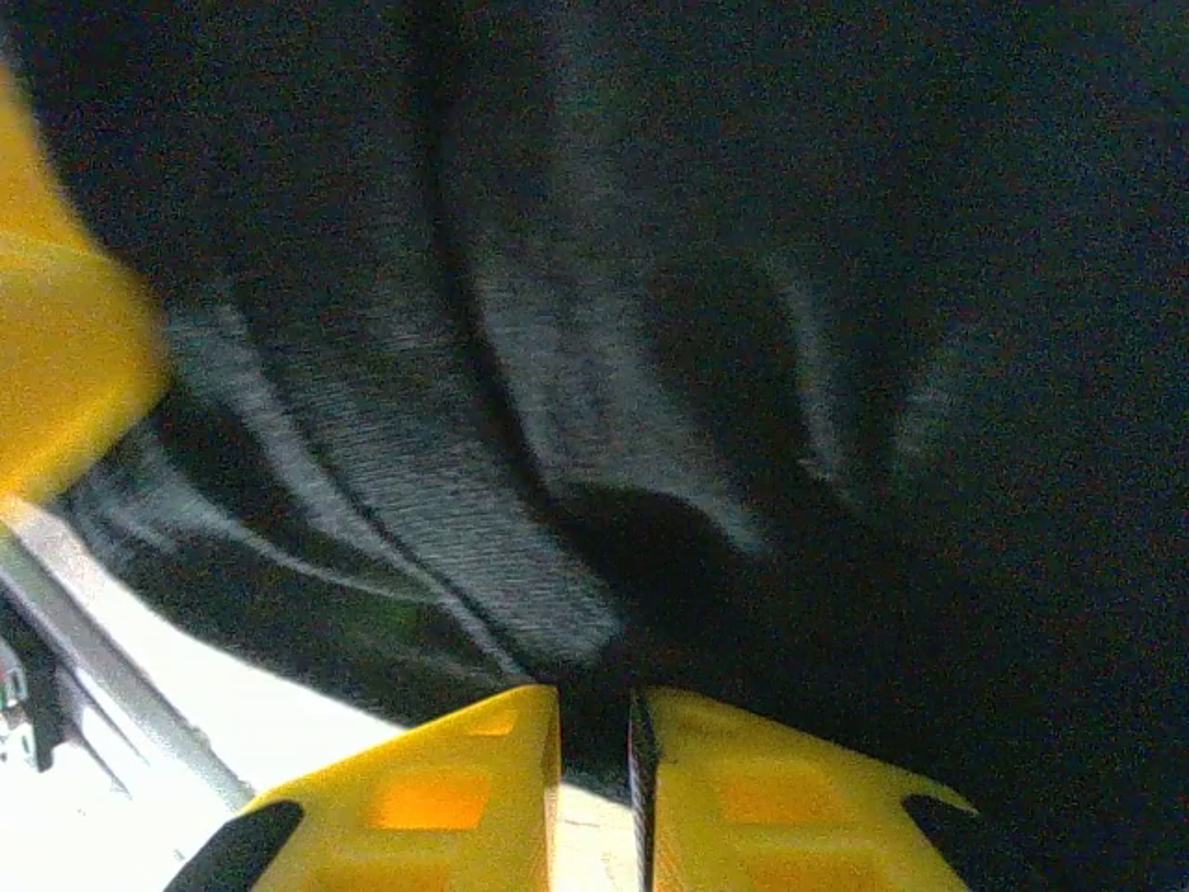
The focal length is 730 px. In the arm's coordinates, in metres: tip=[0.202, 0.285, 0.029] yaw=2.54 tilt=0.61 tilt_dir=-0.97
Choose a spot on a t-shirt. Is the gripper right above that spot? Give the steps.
T-shirt: pixel (744, 279)
Going straight down, the gripper lands at: (619, 703)
Error right in the image ≈ 0.016 m
Error up in the image ≈ 0.055 m
Image right, in the arm's axes = (cos(yaw), sin(yaw)) = (cos(2.54), sin(2.54)) = (-0.824, 0.566)
Image up, in the arm's axes = (-sin(yaw), cos(yaw)) = (-0.566, -0.824)
Move = error right × image right + error up × image up = 0.016 × (-0.824, 0.566) + 0.055 × (-0.566, -0.824) = (-0.044, -0.036) m
New position = tip + move = (0.202, 0.285) + (-0.044, -0.036) = (0.158, 0.249) m
Length of the move = √((-0.044)² + (-0.036)²) = 0.057 m
Lined up (within 0.02 m)? 0.057 ≥ 0.02, so no
